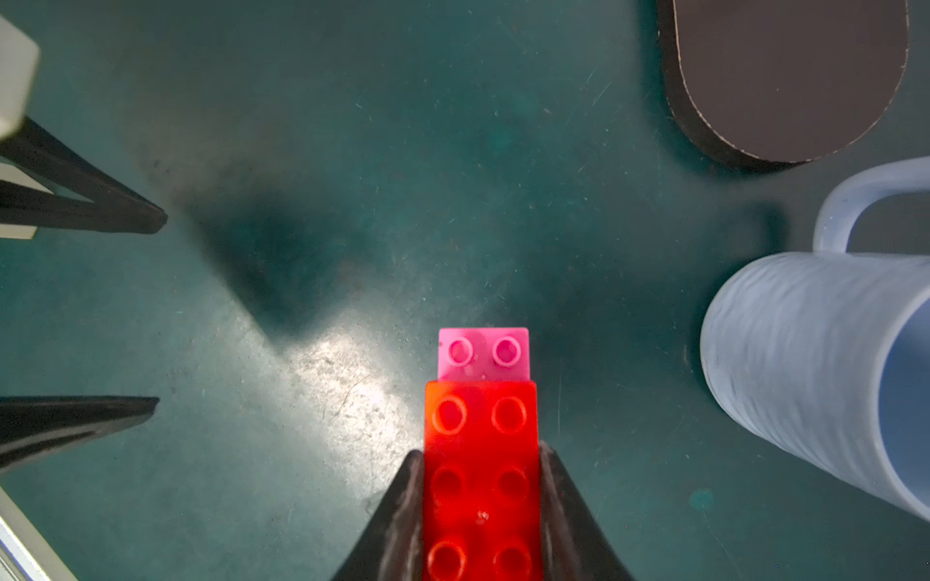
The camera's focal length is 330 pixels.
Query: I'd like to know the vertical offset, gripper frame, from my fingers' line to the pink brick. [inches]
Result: Looks like 1.3 in up.
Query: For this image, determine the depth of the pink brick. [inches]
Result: The depth is 3.5 in.
